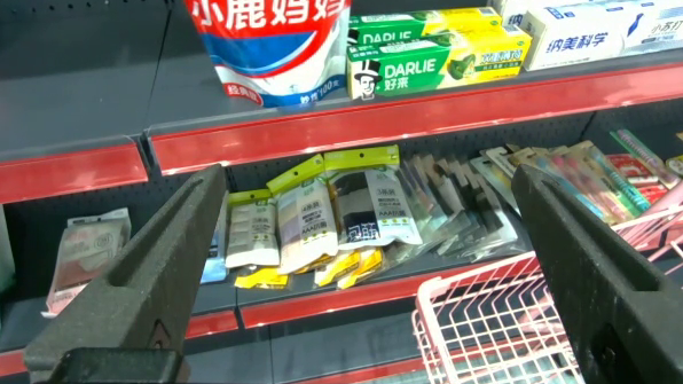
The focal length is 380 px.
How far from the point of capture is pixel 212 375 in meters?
0.930

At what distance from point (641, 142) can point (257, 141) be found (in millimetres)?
946

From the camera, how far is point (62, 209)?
77.0 centimetres

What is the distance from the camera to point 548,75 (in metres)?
0.386

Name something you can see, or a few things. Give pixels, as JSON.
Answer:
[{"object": "pink wire cart", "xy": [489, 327]}]

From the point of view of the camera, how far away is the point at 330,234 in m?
0.637

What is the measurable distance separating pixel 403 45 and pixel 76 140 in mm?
319

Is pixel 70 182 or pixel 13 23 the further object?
pixel 13 23

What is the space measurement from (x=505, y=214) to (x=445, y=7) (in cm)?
40.2

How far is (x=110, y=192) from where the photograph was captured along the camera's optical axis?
75.9cm

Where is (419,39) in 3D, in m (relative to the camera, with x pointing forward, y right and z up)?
(0.356, 0.075, 0.144)

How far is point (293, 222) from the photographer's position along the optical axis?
2.262 feet

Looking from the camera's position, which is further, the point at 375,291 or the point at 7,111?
the point at 375,291

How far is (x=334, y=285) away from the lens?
0.659 metres

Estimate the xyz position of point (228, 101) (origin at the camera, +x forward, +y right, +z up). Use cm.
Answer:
(37.2, -11.2, 9.0)

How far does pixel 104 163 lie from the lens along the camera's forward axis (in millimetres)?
351

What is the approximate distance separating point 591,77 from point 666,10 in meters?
0.097

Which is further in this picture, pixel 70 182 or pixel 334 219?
pixel 334 219
